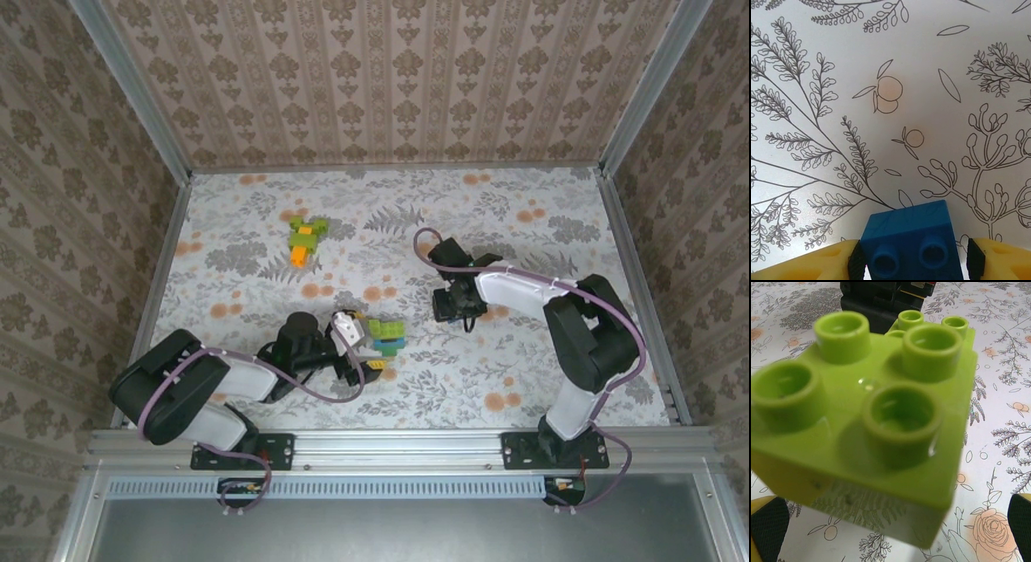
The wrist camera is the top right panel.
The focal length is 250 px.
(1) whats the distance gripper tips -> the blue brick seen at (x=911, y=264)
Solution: It's 0.8 centimetres.
